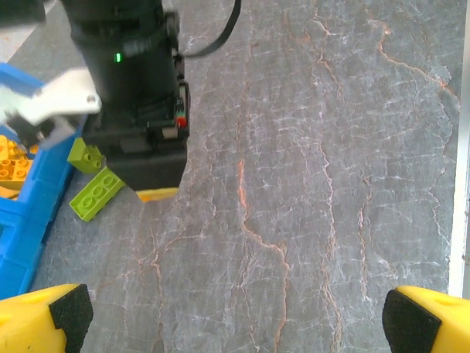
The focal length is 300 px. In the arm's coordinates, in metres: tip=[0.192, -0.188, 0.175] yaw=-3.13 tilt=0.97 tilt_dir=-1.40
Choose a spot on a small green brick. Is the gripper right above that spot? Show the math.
Small green brick: at (106, 185)
Spot straight below the gripper: (289, 331)
Offset right in the image ≈ -0.186 m
Offset up in the image ≈ 0.149 m
Image right, in the arm's axes = (cos(yaw), sin(yaw)) = (cos(-3.13), sin(-3.13)) = (-1.000, -0.012)
Image up, in the arm's axes = (-sin(yaw), cos(yaw)) = (0.012, -1.000)
Move = offset right × image right + offset up × image up = -0.186 × (-1.000, -0.012) + 0.149 × (0.012, -1.000) = (0.188, -0.147) m
Goal = tip + move = (0.192, -0.188) + (0.188, -0.147) = (0.380, -0.335) m
Length of the move = √(0.188² + (-0.147)²) = 0.239 m
Lined up (within 0.02 m)? 0.239 ≥ 0.02, so no
